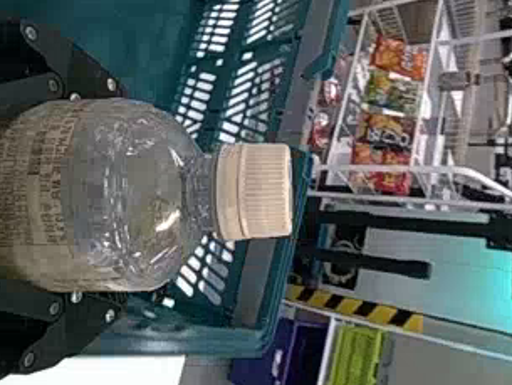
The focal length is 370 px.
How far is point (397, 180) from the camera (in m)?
1.33
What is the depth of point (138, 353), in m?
0.20
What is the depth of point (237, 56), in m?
0.43
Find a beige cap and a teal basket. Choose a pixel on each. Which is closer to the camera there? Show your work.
Beige cap: at (254, 189), depth ≈ 12.4 cm
Teal basket: at (200, 52), depth ≈ 48.9 cm
Compare the depths: 12.4 < 48.9
Closer: beige cap
